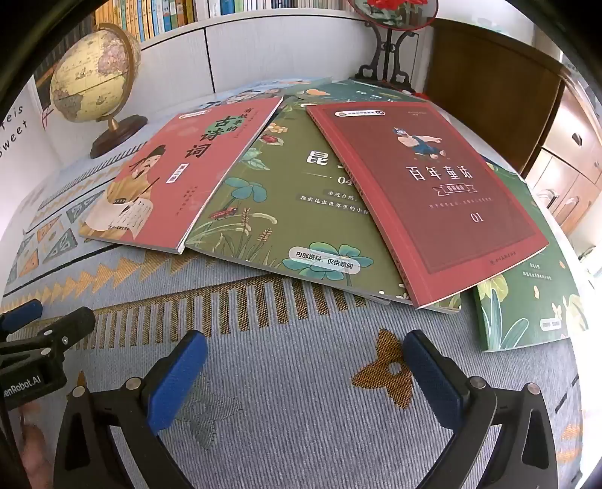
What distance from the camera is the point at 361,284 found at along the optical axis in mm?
115

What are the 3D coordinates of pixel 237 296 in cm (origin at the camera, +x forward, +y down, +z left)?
(12.1, 1.6, 3.5)

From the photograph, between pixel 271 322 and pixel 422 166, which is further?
pixel 422 166

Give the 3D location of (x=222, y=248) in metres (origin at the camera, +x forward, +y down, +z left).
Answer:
(0.125, -0.010, 0.046)

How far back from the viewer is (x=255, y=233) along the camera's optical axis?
130 mm

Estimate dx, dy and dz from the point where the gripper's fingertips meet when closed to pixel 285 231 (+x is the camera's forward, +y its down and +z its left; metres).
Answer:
(0.001, -0.057, 0.011)

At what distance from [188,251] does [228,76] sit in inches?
17.78

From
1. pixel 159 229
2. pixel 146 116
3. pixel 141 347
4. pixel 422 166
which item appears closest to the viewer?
pixel 141 347

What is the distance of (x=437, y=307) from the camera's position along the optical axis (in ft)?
0.347

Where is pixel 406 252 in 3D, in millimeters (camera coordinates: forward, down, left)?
(118, -8, -57)

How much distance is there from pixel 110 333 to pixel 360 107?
0.299m

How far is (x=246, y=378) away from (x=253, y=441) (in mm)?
32

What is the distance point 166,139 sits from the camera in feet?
0.683

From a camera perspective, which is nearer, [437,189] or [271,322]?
[271,322]

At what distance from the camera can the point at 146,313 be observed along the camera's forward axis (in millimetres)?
114

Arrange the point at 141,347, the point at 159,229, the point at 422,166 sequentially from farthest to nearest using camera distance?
the point at 422,166 → the point at 159,229 → the point at 141,347

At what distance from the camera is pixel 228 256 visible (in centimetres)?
12.3

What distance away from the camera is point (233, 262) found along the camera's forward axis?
0.123m

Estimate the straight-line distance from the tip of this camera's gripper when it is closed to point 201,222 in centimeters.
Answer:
9.1

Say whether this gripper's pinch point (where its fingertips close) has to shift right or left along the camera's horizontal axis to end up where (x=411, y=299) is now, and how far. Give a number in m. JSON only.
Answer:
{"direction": "right", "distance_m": 0.054}

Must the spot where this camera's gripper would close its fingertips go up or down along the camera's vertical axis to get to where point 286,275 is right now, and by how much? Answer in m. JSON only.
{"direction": "up", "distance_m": 0.032}

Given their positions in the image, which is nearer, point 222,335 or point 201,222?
point 222,335

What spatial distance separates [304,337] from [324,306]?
20mm

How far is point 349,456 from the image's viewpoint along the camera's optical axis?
0.078 meters

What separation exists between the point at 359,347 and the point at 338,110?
8.65 inches

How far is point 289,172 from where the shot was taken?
15.5cm

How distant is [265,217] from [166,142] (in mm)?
190
